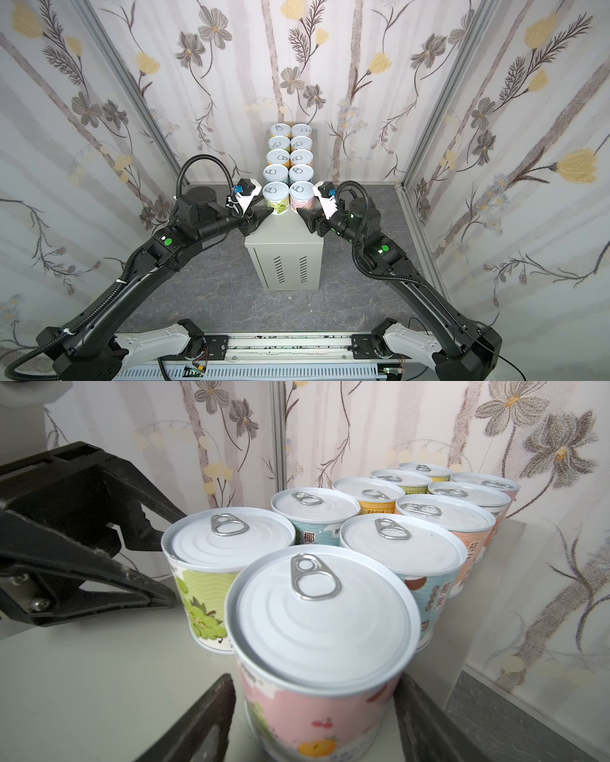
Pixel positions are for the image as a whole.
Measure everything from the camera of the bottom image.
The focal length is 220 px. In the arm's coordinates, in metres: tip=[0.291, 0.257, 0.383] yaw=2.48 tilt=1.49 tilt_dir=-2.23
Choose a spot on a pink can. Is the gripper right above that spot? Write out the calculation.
Pink can: pixel (320, 618)
Spot straight below the gripper: (310, 686)
Offset right in the picture ≈ 0.002 m
Offset up in the picture ≈ 0.004 m
Picture right, in the arm's axes = (cos(yaw), sin(yaw)) = (cos(2.48), sin(2.48)) = (-0.789, 0.614)
Picture up, in the arm's axes = (-sin(yaw), cos(yaw)) = (-0.614, -0.789)
Move = offset right × picture right + offset up × picture up = 0.002 × (-0.789, 0.614) + 0.004 × (-0.614, -0.789) = (-0.004, -0.002) m
Target = tip + move = (0.291, 0.257) + (-0.004, -0.002) = (0.287, 0.255) m
Distance to move = √((-0.004)² + (-0.002)²) = 0.004 m
Lined up (within 0.02 m)? 0.004 < 0.02, so yes
